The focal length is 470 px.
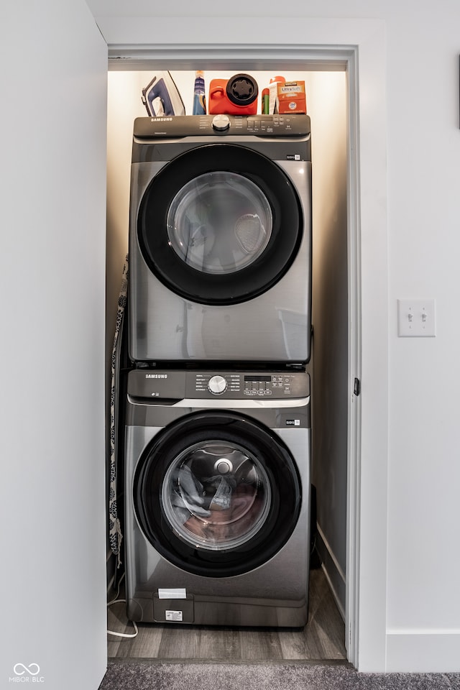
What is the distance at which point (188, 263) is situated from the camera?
68.0 inches

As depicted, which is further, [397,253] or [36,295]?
[397,253]

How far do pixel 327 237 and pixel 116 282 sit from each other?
1010 mm

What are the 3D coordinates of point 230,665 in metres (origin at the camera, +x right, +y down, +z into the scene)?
(0.00, 1.05, 1.53)

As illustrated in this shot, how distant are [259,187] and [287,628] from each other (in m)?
1.62

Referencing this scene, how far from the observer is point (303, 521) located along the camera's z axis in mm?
1649

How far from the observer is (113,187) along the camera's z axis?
6.95 ft

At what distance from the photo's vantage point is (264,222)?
1717 mm

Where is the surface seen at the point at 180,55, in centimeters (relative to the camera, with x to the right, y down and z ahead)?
(-16, -95, 154)

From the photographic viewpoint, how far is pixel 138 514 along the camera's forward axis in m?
1.68

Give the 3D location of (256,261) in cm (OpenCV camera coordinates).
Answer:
(10, -30, 168)

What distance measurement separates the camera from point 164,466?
166 cm

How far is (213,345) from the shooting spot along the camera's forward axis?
1.70m

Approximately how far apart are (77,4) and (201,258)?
0.82 m

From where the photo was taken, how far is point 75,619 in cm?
120

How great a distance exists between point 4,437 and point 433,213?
1.38 m

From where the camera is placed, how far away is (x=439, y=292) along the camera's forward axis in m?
1.51

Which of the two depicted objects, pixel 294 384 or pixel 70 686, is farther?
pixel 294 384

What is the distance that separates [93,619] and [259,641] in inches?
25.3

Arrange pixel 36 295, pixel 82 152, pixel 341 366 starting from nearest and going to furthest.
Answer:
pixel 36 295
pixel 82 152
pixel 341 366

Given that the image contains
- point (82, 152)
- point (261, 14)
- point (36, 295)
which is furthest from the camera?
point (261, 14)

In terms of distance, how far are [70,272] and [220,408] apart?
0.72m

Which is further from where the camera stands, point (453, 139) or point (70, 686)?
point (453, 139)
